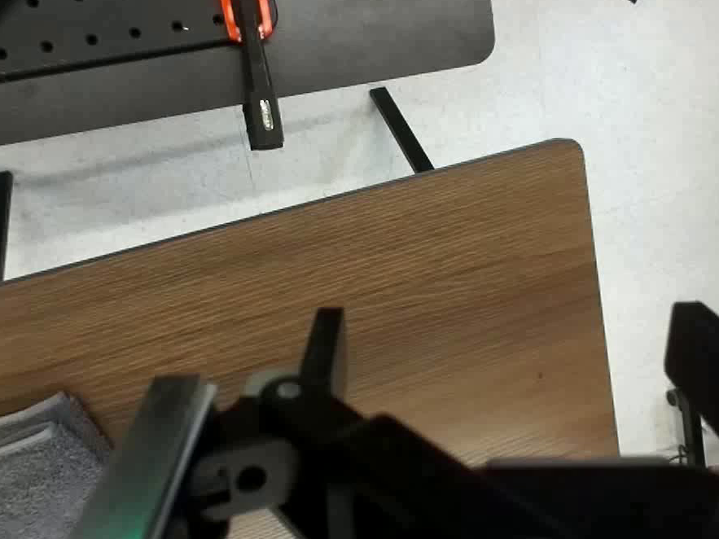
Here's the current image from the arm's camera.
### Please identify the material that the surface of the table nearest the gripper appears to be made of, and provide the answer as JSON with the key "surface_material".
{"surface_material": "wood or wood-effect laminate"}

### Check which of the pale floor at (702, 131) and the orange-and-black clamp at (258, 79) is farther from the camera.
the pale floor

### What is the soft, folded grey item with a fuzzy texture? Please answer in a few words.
A folded grey towel

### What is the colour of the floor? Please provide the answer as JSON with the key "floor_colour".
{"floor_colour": "light grey"}

